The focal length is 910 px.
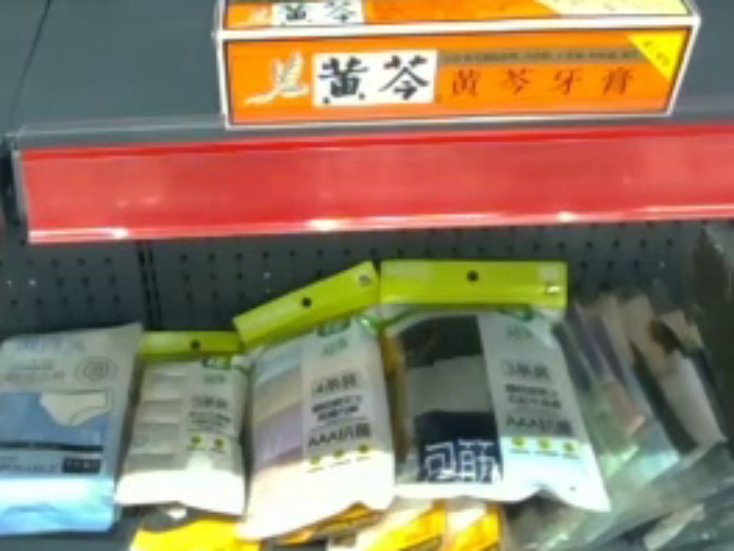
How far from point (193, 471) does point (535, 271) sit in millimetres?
348

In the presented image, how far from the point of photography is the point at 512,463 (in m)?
0.66

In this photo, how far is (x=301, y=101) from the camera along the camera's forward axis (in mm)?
363

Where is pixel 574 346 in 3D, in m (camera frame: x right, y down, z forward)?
(0.176, 0.062, 0.811)

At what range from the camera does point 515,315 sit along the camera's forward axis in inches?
31.19

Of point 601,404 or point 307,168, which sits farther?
point 601,404

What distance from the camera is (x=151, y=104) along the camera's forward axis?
38.5 cm

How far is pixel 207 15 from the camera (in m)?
0.46

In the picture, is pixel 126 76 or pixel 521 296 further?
pixel 521 296

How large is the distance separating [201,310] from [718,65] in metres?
0.53

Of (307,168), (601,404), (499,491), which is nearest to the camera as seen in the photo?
(307,168)

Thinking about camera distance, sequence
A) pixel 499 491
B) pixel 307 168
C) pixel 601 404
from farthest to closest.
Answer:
pixel 601 404 → pixel 499 491 → pixel 307 168

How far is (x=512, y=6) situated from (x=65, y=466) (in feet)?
1.68

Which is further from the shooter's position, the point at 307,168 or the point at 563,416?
the point at 563,416

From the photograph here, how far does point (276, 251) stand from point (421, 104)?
454mm

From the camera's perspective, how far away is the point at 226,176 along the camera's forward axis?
368mm

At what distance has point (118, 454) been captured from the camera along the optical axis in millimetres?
713

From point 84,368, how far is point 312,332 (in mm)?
200

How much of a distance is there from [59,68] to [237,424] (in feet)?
1.37

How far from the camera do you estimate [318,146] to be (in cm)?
37.0

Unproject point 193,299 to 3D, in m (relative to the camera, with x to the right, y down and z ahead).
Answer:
(-0.162, 0.023, 0.830)

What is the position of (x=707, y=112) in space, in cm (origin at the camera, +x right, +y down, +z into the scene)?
(13.8, -6.7, 39.4)

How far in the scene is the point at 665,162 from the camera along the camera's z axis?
15.57 inches
